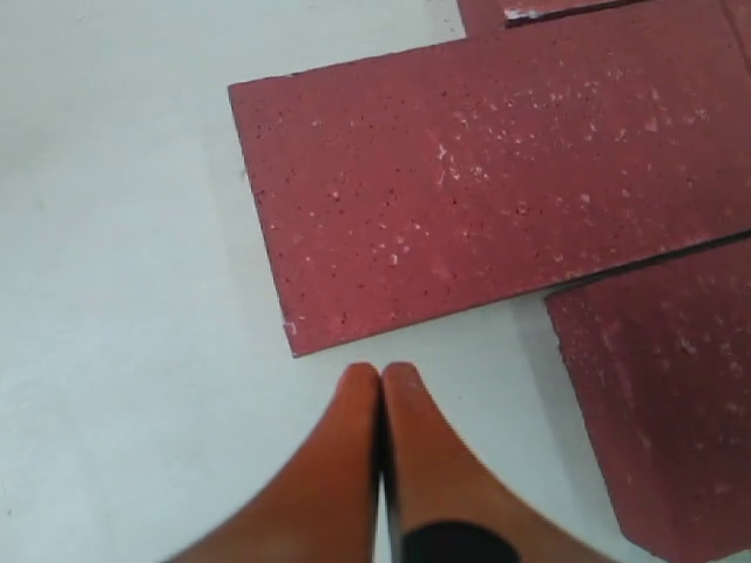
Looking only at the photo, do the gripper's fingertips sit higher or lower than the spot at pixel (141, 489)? Higher
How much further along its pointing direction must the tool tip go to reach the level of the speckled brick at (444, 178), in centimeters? 14.3 cm
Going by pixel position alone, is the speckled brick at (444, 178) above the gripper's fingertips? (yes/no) Yes
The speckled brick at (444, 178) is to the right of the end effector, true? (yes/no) Yes
